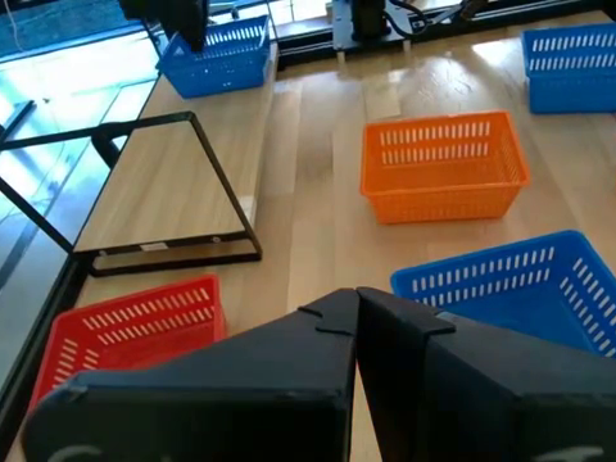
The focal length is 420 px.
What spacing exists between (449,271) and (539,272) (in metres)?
0.086

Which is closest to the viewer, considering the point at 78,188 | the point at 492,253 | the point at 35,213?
the point at 492,253

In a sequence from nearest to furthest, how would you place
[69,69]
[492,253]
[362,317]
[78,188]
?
[362,317] < [492,253] < [78,188] < [69,69]

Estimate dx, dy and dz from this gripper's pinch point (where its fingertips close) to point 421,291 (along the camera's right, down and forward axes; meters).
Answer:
(0.089, 0.034, 0.258)

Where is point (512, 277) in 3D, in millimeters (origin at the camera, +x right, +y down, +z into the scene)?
(184, 42, 366)

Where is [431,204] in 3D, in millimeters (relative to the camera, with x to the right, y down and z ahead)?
(127, -27, 422)

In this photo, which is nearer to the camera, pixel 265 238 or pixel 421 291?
pixel 421 291

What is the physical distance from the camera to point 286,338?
63 mm

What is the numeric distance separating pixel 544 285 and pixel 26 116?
3802 mm

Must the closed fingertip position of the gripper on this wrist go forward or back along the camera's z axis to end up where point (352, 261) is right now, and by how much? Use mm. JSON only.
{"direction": "forward", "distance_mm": 325}

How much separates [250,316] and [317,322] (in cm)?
35.3

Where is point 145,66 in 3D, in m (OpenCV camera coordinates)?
(-1.306, -1.329, 3.359)

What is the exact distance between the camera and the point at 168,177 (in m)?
0.533

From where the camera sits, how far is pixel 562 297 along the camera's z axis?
1.173 ft

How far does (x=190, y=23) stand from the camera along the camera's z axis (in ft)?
1.522

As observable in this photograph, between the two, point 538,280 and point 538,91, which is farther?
point 538,91

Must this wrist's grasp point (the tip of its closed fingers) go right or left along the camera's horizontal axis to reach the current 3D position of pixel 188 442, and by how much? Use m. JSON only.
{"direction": "left", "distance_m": 0.023}

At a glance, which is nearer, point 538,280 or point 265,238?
point 538,280

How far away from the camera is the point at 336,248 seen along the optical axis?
449mm

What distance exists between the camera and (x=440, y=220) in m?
0.445

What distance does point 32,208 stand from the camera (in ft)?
1.412

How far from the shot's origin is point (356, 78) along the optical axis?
0.684 meters

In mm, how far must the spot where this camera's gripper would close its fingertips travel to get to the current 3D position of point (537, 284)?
330

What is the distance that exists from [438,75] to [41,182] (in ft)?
8.441

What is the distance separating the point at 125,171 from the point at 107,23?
12.431ft

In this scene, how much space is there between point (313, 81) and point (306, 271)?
1.317 ft

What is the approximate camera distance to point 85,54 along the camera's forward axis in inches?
147.86
